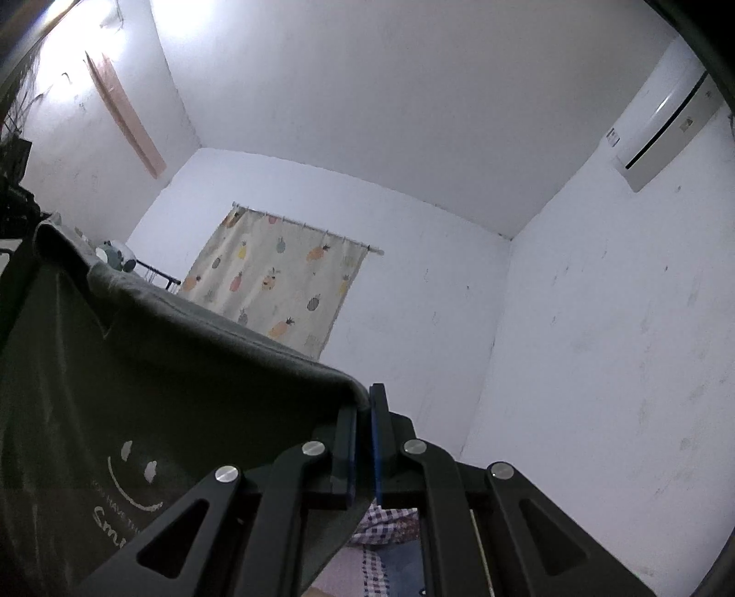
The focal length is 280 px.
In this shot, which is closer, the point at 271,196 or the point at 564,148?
the point at 564,148

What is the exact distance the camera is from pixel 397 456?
0.251 ft

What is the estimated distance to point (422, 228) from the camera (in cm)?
212.9

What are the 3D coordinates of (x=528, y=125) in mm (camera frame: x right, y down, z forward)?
(968, -1131, 1149)

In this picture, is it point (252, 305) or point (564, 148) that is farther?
point (252, 305)

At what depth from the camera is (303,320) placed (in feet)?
6.045

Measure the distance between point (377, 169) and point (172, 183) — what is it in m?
2.014

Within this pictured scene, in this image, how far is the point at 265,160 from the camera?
2224 mm

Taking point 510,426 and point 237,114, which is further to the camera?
point 237,114

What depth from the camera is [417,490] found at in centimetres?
6.4

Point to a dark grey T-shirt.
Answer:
(152, 367)

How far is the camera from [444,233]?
2.137 m

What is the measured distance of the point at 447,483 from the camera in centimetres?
6.1

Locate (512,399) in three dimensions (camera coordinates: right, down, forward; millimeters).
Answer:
(825, 445, 1361)

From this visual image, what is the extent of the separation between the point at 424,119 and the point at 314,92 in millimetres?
771

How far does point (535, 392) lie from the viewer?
1174mm

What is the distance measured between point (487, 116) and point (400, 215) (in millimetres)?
1071

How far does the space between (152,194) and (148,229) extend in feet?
1.371
